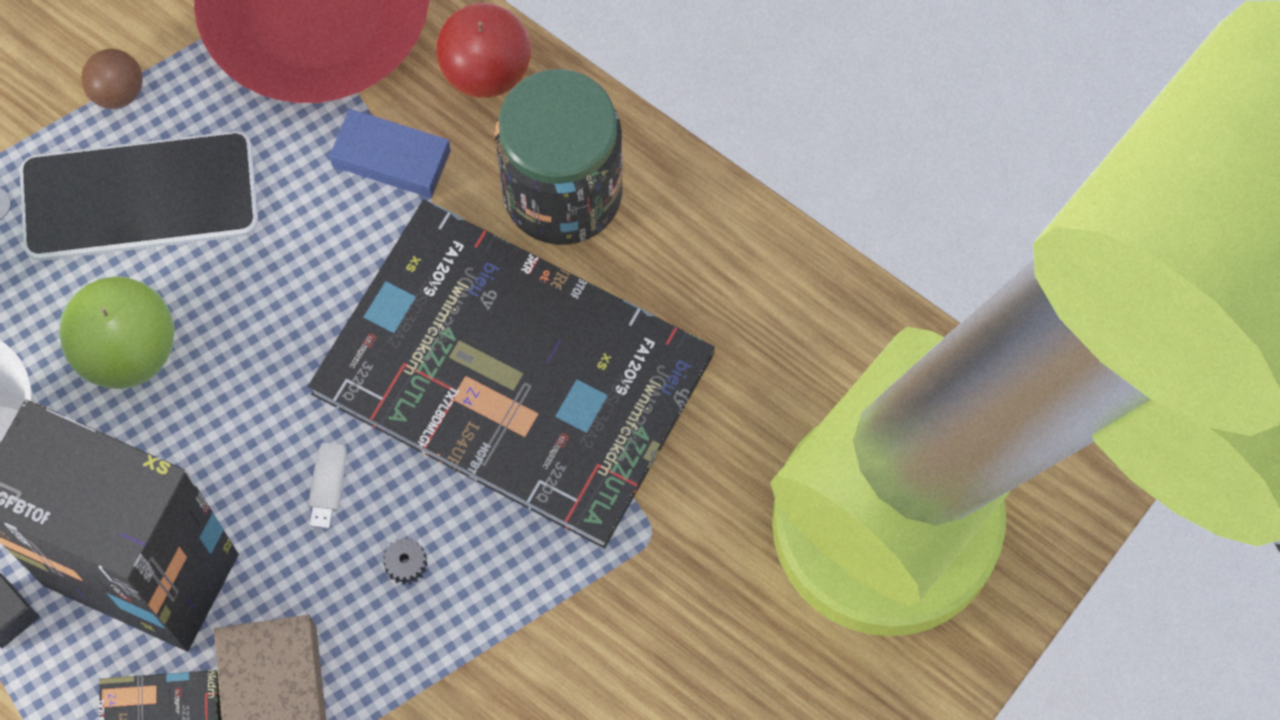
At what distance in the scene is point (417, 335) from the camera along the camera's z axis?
4.939 feet

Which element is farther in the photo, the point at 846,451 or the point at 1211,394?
the point at 846,451

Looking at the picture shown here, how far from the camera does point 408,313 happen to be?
1.51 m

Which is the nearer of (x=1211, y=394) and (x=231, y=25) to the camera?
(x=1211, y=394)

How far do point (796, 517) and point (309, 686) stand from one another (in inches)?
12.08

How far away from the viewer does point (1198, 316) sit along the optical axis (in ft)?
2.68

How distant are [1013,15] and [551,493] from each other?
43.22 inches

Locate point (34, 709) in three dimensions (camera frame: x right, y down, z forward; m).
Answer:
(-0.368, 0.212, 1.443)

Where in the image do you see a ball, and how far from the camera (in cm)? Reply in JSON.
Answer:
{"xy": [112, 78], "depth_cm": 154.2}

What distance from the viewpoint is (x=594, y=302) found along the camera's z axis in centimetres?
151.3

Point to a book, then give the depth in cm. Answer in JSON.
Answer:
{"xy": [512, 372], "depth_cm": 149.7}

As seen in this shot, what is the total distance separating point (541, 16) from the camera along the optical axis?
2385mm

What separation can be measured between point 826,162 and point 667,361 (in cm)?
87.1

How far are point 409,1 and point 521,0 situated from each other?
81.6 cm

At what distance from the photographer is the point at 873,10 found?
2388 mm

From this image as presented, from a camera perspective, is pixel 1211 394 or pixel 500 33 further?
pixel 500 33

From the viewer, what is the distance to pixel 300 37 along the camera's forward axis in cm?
158.9

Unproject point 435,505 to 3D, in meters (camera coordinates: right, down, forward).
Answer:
(-0.128, 0.091, 1.486)

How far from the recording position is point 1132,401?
3.227 ft
